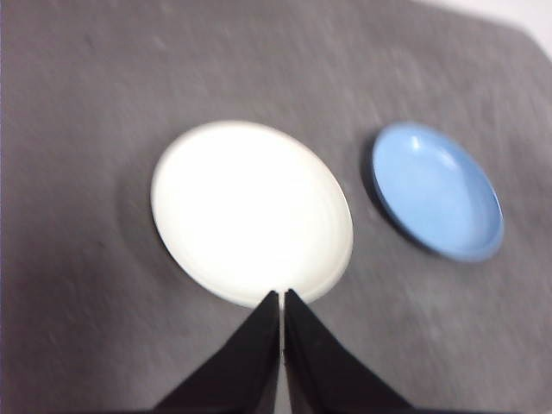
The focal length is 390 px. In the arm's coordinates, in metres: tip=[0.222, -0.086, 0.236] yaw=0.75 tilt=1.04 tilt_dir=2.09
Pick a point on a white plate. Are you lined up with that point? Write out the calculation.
White plate: pixel (251, 211)
Where the gripper would land if lowered vertically: below the picture
Error right in the picture ≈ 0.043 m
Error up in the picture ≈ 0.184 m
Picture right, in the arm's axes = (cos(yaw), sin(yaw)) = (cos(0.75), sin(0.75)) = (0.732, 0.682)
Picture up, in the arm's axes = (-sin(yaw), cos(yaw)) = (-0.682, 0.732)
Move = error right × picture right + error up × picture up = 0.043 × (0.732, 0.682) + 0.184 × (-0.682, 0.732) = (-0.094, 0.164) m
Target = tip + move = (0.222, -0.086) + (-0.094, 0.164) = (0.128, 0.078) m
Distance to move = √((-0.094)² + 0.164²) = 0.189 m
Lined up (within 0.02 m)? 0.189 ≥ 0.02, so no
